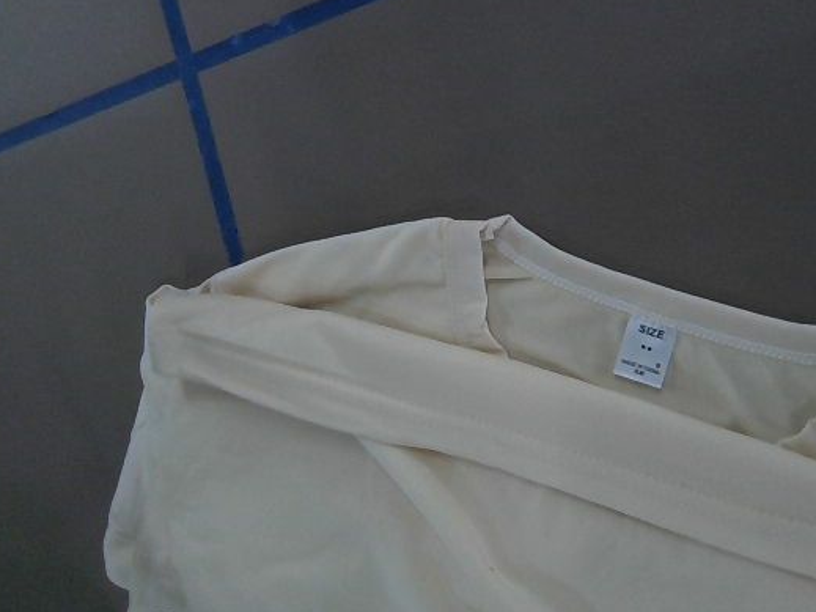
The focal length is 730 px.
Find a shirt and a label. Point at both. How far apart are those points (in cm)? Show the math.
Shirt: at (428, 416), depth ~ 32.7 cm
Label: at (648, 342), depth ~ 30.5 cm
Gap in the image plane ~ 10.1 cm
Depth gap = 32.7 - 30.5 = 2.2 cm
Straight-line distance = sqrt(gap in the image plane**2 + depth gap**2) = sqrt(10.1**2 + 2.2**2) = 10.3 cm
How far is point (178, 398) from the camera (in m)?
0.365
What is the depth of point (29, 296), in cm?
40.3
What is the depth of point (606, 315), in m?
0.310
